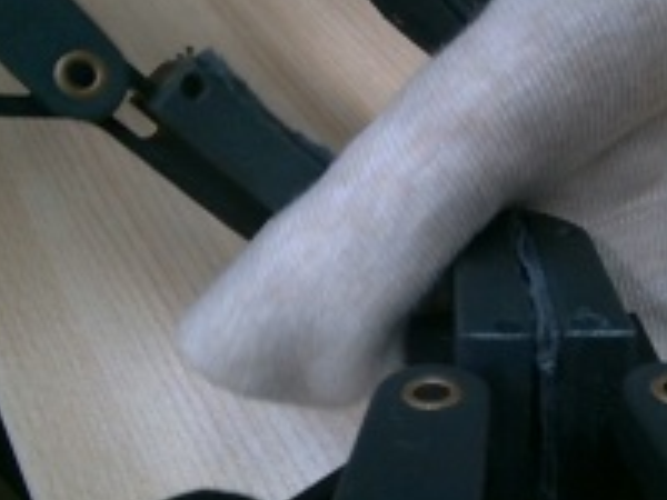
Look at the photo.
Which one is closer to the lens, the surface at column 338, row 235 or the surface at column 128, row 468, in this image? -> the surface at column 338, row 235
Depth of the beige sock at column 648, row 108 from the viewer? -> around 7.2 centimeters
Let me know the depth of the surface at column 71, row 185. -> around 17.2 centimeters
